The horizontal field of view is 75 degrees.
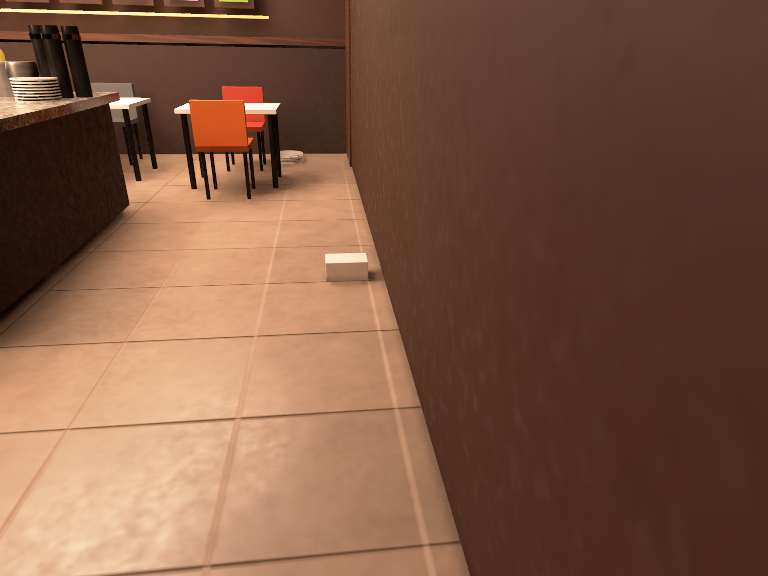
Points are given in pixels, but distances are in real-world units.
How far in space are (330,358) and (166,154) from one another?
522.1 centimetres

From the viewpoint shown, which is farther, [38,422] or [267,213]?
[267,213]

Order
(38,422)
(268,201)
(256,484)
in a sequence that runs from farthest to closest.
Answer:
(268,201) > (38,422) > (256,484)

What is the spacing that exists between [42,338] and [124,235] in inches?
57.37

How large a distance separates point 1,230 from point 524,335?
2709 millimetres

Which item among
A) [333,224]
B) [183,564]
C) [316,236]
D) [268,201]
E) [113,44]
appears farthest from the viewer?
[113,44]

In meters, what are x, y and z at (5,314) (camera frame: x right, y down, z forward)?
(-1.937, 0.136, 2.565)

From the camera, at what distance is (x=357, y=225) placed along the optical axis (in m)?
3.959

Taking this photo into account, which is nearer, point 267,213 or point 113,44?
point 267,213

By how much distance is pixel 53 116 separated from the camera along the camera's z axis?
115.34 inches

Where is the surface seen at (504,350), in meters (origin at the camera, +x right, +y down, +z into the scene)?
(0.244, 0.127, 1.016)

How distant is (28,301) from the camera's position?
269.7 cm

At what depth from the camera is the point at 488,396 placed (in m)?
1.129

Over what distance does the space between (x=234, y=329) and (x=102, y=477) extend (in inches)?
37.95

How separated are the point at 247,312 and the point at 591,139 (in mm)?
2229

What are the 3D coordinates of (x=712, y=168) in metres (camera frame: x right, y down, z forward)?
(0.301, -0.110, 0.460)

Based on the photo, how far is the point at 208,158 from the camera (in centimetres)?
618.8

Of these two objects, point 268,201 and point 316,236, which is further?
point 268,201

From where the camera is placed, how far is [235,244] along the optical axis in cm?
353.0

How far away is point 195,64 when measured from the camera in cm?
598.2

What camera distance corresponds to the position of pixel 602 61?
0.631 m

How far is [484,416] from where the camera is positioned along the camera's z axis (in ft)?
3.816

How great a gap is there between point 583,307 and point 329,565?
1.066 m
